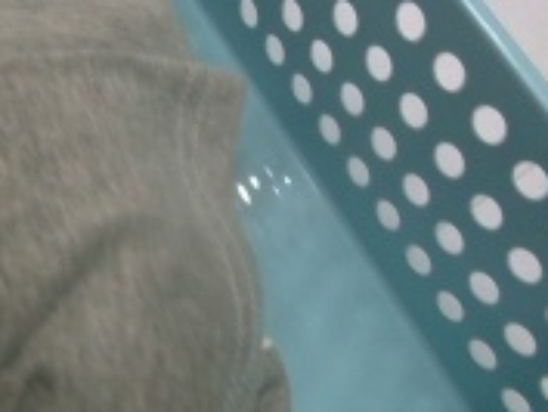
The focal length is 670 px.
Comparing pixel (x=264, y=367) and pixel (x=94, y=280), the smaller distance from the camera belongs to pixel (x=94, y=280).
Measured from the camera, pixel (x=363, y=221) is 19.6 cm away.
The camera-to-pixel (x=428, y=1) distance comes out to 14.8 cm.
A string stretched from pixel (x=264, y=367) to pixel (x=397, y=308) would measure 5.5 cm.
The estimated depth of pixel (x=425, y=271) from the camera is 18.3 cm.
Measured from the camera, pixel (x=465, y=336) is 18.0 cm away.
